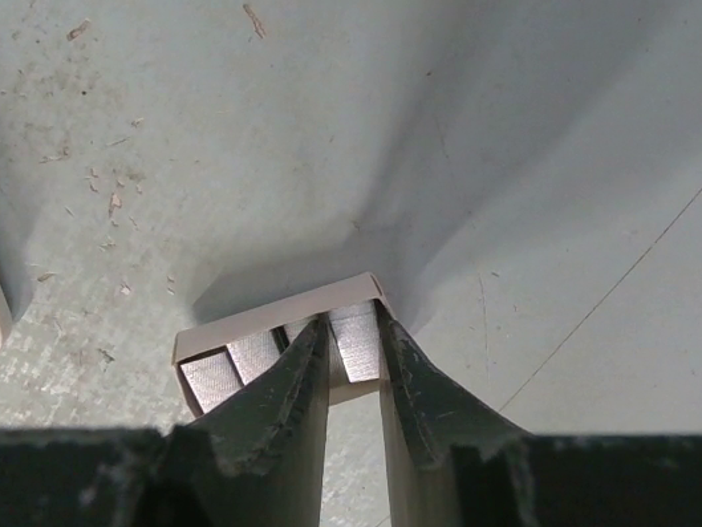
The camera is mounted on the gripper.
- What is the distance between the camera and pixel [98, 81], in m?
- Depth: 0.125 meters.
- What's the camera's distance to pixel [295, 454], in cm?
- 7.3 centimeters, roughly.
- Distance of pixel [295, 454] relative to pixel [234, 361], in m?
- I get 0.080 meters.
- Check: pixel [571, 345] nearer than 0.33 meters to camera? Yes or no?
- Yes
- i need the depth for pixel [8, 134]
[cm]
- The depth is 12.9 centimeters.
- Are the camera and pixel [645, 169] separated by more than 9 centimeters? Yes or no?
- Yes
